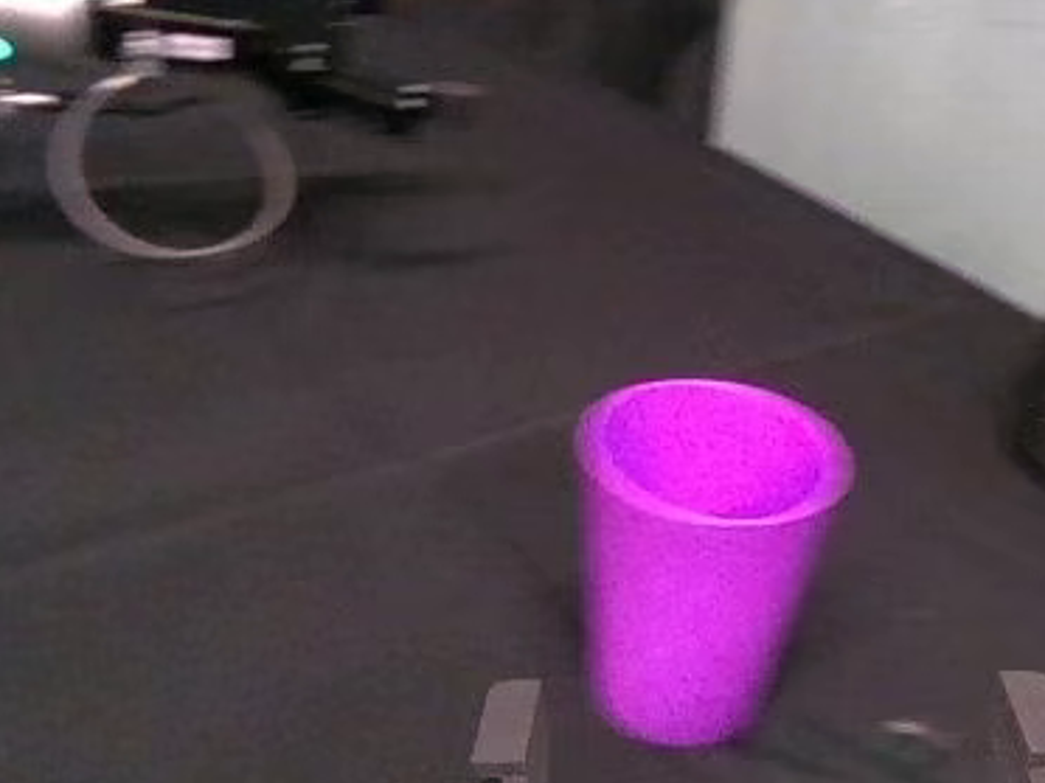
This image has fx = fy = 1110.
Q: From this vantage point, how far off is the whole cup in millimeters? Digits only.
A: 250
